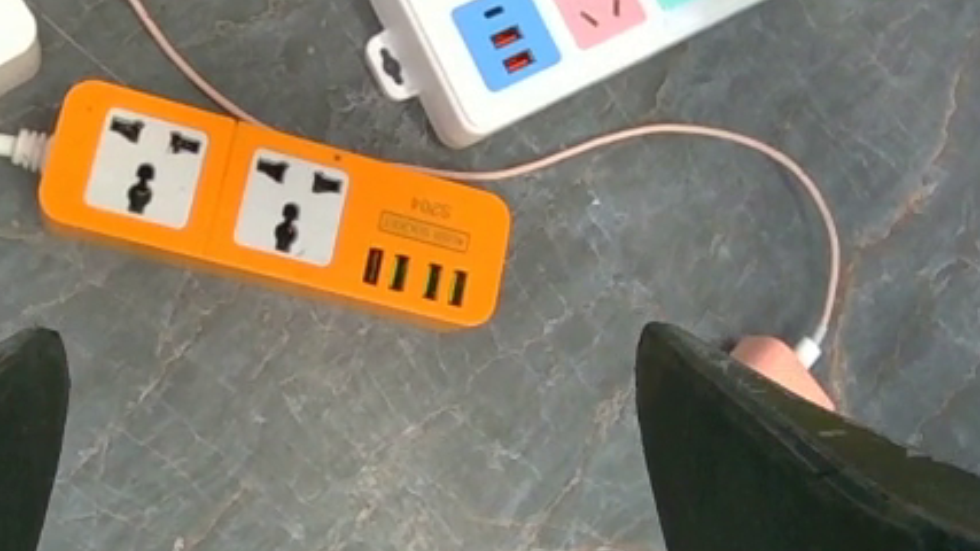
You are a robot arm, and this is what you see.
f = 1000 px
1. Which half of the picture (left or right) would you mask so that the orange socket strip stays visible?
right
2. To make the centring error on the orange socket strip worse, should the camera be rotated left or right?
right
